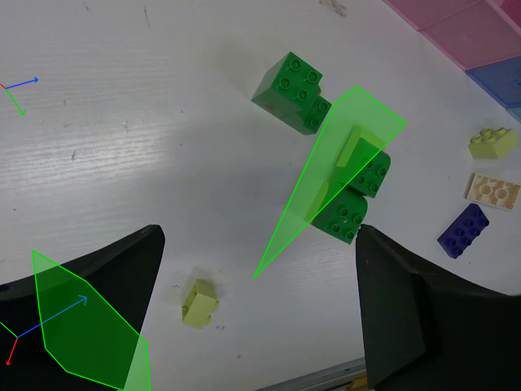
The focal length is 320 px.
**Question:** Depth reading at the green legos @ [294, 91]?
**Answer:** approx. 24 cm

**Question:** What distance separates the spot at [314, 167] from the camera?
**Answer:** approx. 33 cm

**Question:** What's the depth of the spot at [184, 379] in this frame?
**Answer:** approx. 32 cm

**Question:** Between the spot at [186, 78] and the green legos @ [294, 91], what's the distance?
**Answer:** approx. 10 cm

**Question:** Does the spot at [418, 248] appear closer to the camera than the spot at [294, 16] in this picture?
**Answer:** no

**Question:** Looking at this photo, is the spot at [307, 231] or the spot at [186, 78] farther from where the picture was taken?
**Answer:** the spot at [307, 231]

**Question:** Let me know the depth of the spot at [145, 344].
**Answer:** approx. 31 cm

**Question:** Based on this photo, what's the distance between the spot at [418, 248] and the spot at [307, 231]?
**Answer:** approx. 14 cm

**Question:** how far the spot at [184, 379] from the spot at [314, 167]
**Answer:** approx. 25 cm

